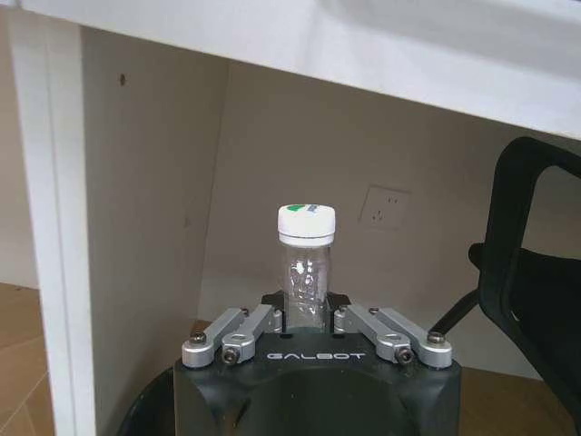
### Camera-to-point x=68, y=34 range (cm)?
18.4 cm

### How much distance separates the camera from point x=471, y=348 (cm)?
89.9 cm

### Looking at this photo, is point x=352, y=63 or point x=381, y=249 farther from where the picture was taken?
Point x=381, y=249

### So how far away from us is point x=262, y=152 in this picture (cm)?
67.3 cm

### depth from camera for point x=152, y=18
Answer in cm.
15.1 cm

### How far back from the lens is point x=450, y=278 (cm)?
80.8 cm

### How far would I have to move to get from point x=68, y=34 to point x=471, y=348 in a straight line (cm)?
101.7 cm

